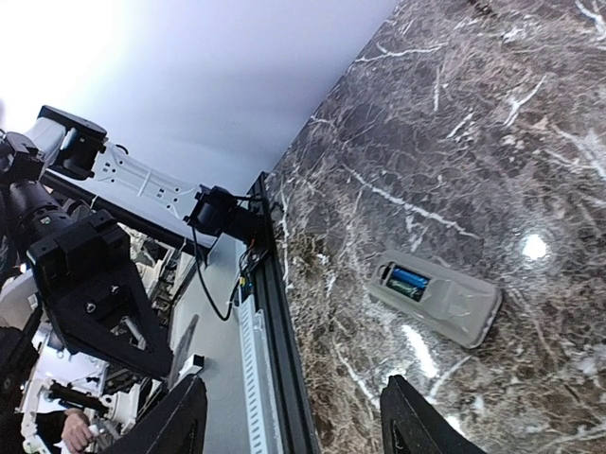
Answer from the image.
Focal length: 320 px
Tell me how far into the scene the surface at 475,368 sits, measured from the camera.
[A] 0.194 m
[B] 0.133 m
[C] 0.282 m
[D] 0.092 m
A
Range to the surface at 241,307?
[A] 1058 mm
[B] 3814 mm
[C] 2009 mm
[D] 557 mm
D
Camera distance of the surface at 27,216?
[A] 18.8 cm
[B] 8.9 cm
A
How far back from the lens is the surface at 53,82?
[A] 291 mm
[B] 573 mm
B
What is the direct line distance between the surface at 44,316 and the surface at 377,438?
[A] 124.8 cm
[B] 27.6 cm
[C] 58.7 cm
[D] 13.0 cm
B
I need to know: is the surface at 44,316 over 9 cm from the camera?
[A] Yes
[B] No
A
